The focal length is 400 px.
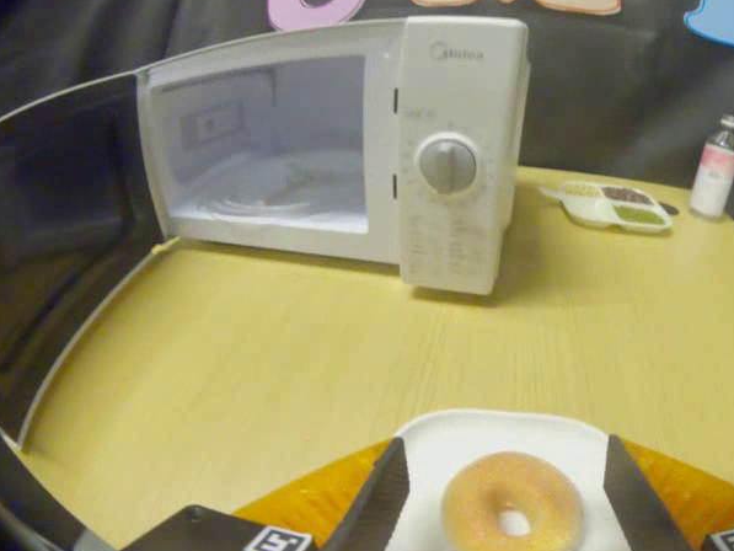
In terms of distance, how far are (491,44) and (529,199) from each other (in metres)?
0.358

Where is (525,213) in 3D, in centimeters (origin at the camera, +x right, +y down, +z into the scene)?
(20.3, -9.4, 47.7)

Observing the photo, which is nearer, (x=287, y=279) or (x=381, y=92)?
(x=381, y=92)

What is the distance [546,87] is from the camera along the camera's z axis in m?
0.556

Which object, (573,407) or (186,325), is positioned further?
(186,325)

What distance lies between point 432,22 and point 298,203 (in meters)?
0.276

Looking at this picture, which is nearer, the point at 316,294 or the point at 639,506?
the point at 639,506

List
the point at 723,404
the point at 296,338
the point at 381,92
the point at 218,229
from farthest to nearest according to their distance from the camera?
the point at 218,229 → the point at 296,338 → the point at 381,92 → the point at 723,404

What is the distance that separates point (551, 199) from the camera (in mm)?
510

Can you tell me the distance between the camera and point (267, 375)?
0.944ft

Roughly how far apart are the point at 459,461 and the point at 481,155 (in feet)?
0.732

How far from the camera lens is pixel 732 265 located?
0.328 metres

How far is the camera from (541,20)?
484 mm

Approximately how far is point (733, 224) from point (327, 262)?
0.637 m

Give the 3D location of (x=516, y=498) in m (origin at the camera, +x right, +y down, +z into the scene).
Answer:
(0.064, 0.128, 0.157)

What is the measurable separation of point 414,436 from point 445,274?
156 millimetres

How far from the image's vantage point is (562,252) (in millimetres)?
384

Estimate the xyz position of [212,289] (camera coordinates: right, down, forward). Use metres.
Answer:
(-0.170, 0.016, 0.402)

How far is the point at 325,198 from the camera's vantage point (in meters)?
0.453

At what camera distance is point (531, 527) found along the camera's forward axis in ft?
0.476

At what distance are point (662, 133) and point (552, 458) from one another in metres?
0.677

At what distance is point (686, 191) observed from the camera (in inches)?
21.59

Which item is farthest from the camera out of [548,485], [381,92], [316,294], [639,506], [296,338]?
[316,294]
